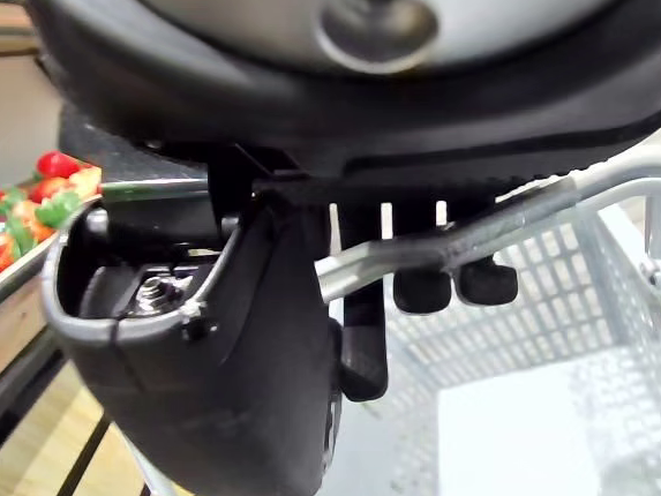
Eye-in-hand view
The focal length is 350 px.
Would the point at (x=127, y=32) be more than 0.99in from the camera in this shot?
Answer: yes
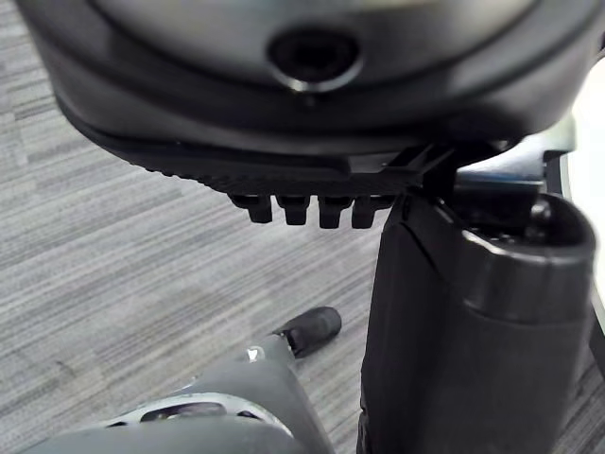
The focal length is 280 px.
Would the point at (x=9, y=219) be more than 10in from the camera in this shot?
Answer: yes
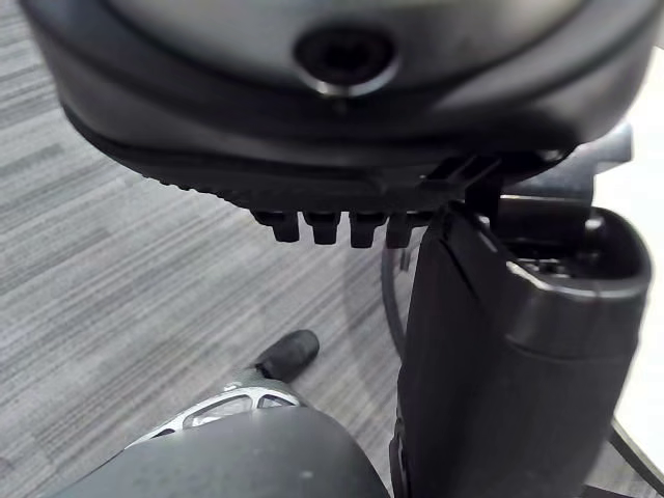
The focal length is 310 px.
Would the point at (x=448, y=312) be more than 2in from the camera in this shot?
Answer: yes
